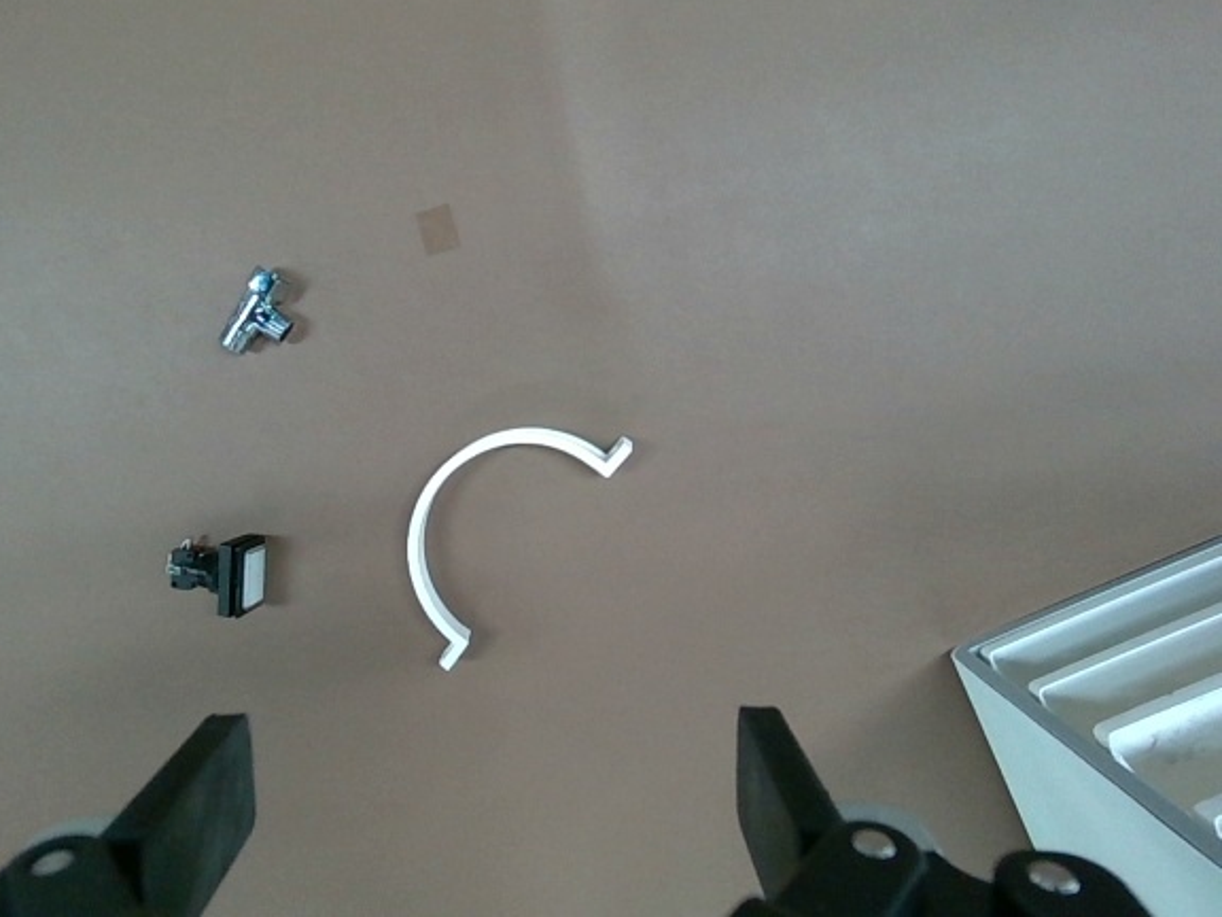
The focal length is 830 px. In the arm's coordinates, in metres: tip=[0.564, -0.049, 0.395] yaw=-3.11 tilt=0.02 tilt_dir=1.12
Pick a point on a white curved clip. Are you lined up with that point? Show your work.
White curved clip: at (601, 461)
Spot straight below the gripper: (541, 446)
Offset right in the picture ≈ 0.039 m
Offset up in the picture ≈ -0.010 m
Picture right, in the arm's axes = (cos(yaw), sin(yaw)) = (cos(-3.11), sin(-3.11)) = (-1.000, -0.032)
Picture up, in the arm's axes = (-sin(yaw), cos(yaw)) = (0.032, -1.000)
Move = offset right * picture right + offset up * picture up = 0.039 * (-1.000, -0.032) + (-0.010) * (0.032, -1.000) = (-0.039, 0.009) m
Target = tip + move = (0.564, -0.049) + (-0.039, 0.009) = (0.525, -0.040) m
Length of the move = sqrt((-0.039)^2 + 0.009^2) = 0.040 m
Lined up (within 0.02 m)? 0.040 >= 0.02, so no
